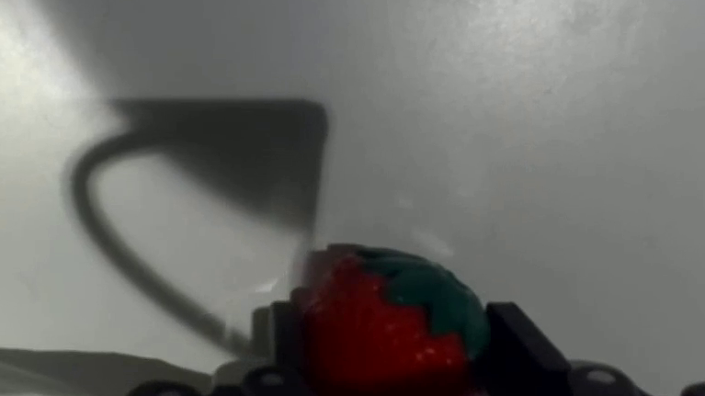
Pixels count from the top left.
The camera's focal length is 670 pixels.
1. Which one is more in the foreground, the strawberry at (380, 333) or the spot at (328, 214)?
The strawberry at (380, 333).
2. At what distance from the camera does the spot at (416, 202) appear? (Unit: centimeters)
Roughly 18.1 centimeters.
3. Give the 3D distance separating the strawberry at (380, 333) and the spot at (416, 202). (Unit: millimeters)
Roughly 46 millimeters.
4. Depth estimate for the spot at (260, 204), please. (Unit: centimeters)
Roughly 17.5 centimeters.
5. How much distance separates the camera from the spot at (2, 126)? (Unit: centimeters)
Roughly 16.2 centimeters.
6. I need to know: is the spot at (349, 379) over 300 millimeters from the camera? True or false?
False.
